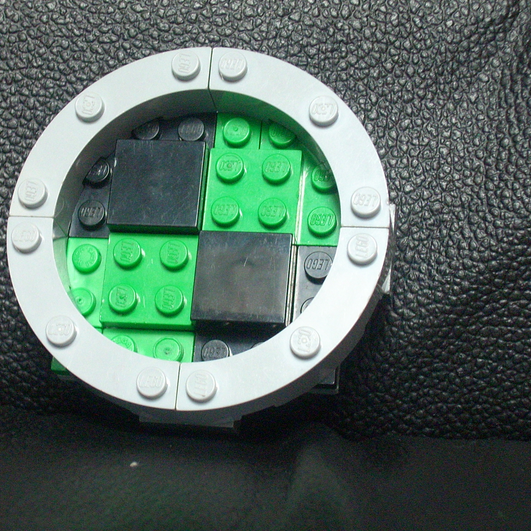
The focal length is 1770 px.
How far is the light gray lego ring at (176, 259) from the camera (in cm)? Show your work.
Edge pixels: (6, 235), (391, 235)
Actual size ≈ 6.5 cm
Size in the image = 391 − 6 = 385 px
Distance from the camera = focal length × actual size ÷ size in the image = 1770 × 6.5 ÷ 385 = 29.9 cm
